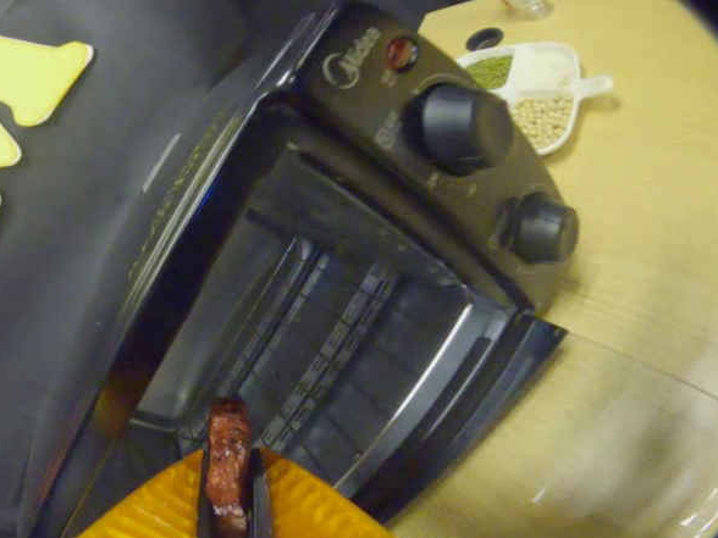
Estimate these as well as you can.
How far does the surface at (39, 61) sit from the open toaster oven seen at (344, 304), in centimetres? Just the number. 54.5
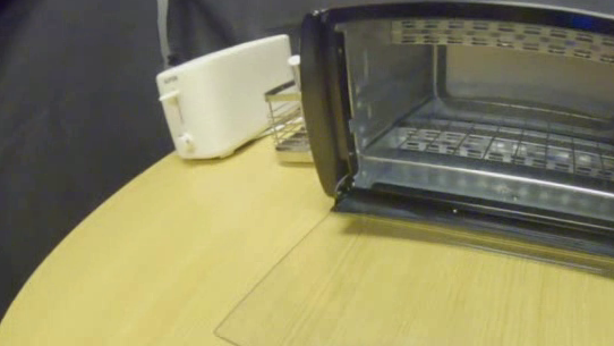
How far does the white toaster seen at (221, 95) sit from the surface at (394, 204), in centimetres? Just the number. 32.9
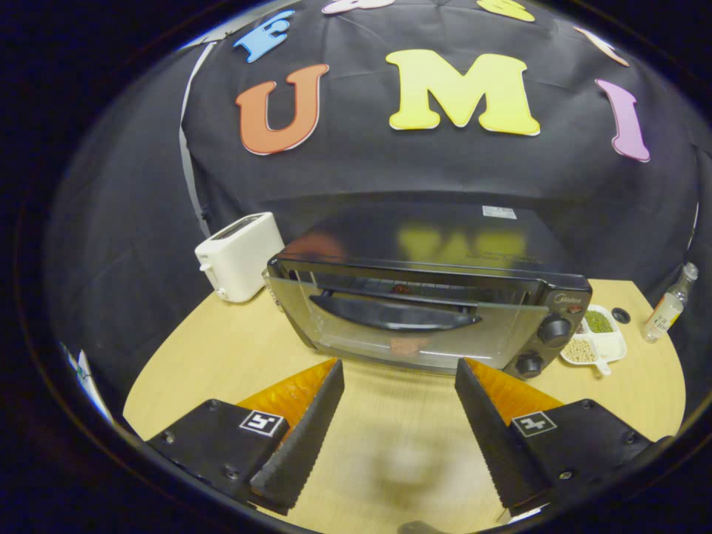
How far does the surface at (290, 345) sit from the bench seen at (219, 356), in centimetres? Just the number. 16.1
